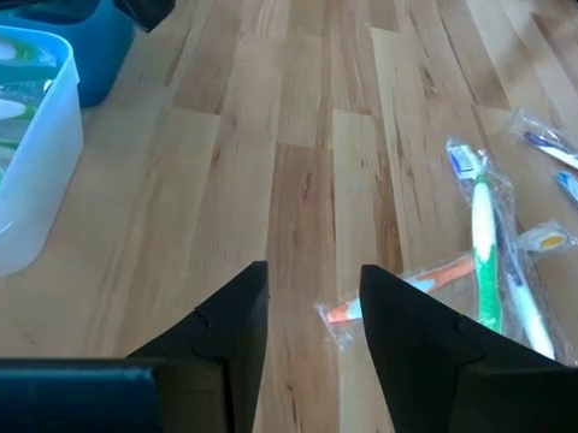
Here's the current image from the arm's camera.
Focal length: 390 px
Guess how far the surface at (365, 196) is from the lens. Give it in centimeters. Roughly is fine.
The depth is 28cm.
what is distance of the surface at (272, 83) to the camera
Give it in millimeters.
About 340mm.
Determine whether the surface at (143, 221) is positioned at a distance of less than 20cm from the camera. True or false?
false
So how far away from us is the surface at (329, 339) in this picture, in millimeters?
Close to 218mm.
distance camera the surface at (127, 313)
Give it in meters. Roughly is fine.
I'd say 0.21m.
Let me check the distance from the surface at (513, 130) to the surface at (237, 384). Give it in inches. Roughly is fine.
Approximately 15in.
